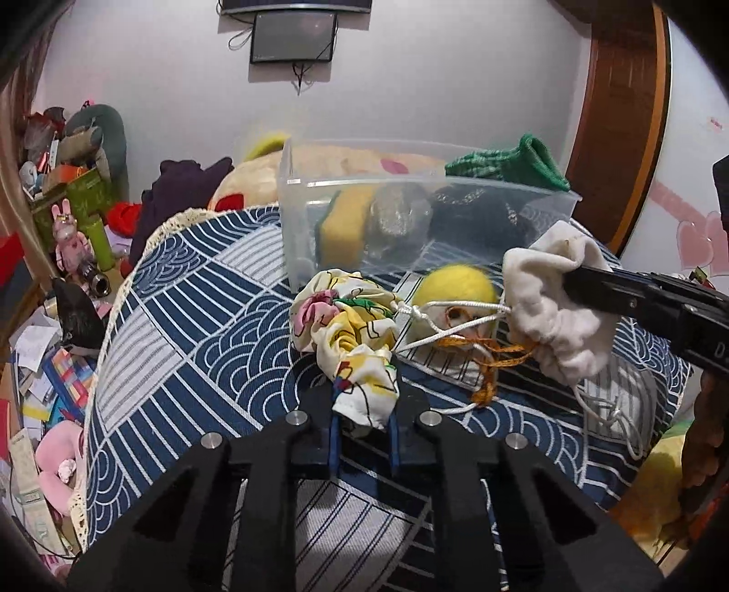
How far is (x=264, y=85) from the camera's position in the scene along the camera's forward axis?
104.4 cm

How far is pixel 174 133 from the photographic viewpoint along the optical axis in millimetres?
1037

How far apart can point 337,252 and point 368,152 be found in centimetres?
16.7

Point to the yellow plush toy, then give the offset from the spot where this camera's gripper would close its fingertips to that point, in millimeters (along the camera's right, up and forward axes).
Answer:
(455, 291), offset (45, 36, 2)

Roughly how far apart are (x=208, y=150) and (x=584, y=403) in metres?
1.65

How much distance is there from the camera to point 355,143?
0.884 feet

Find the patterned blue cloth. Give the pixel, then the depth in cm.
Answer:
[205, 328], 15.5 cm

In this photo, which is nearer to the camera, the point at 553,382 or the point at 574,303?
the point at 574,303

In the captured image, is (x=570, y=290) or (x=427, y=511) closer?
(x=427, y=511)

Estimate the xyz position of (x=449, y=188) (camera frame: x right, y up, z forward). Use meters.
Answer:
(0.053, 0.067, 0.161)

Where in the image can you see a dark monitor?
(294, 36)

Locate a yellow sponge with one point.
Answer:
(342, 227)

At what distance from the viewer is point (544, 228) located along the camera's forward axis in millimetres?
204

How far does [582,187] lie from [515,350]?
2.36 m

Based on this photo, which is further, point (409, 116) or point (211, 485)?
point (409, 116)

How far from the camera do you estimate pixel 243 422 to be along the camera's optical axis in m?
0.11

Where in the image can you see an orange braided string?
(492, 359)

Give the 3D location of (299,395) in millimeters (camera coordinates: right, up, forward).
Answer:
(-33, -50, 130)

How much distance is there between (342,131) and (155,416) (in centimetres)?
153.9

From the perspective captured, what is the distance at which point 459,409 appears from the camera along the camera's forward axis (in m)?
0.12

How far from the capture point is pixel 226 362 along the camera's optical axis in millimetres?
138

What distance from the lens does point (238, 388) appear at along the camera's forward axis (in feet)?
0.42

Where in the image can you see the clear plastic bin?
(291,218)
